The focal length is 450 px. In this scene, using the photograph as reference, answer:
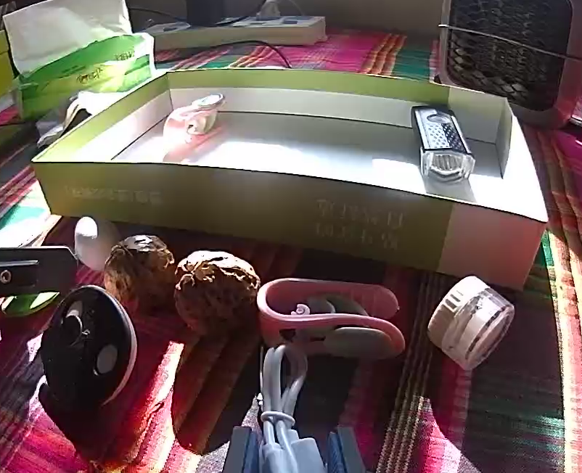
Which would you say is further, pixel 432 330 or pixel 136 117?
pixel 136 117

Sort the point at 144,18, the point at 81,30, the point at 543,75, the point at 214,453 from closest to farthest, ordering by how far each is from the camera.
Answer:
the point at 214,453 < the point at 543,75 < the point at 81,30 < the point at 144,18

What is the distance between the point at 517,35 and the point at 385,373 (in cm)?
27.5

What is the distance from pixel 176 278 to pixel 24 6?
66.6 centimetres

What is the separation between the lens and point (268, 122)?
0.303 m

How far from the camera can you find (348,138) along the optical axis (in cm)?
27.7

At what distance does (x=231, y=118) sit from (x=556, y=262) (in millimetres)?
229

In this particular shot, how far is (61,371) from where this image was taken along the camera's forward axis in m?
0.133

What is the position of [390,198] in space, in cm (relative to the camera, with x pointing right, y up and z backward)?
(3.6, 1.5, -16.2)

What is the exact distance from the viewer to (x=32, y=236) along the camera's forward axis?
0.726ft

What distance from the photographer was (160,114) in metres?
0.319

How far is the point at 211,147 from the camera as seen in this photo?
10.84 inches

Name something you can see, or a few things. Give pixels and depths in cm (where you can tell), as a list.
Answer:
- pink clip (328, 314): 14.1 cm
- black round disc (88, 350): 13.3 cm
- white USB cable (284, 423)
- white cap (471, 321): 13.0 cm

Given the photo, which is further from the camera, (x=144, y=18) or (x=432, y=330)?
(x=144, y=18)

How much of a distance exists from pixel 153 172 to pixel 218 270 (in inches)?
2.83

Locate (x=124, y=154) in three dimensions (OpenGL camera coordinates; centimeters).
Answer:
(-10.8, 5.7, -27.8)

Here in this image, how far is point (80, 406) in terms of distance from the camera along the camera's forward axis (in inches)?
5.12

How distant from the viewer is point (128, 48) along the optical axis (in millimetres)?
398
